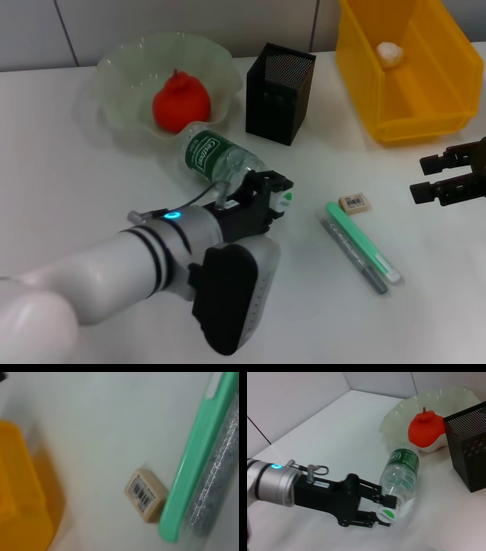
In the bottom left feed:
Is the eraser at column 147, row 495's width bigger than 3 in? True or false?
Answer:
False.
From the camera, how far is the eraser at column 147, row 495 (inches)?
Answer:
10.6 in.
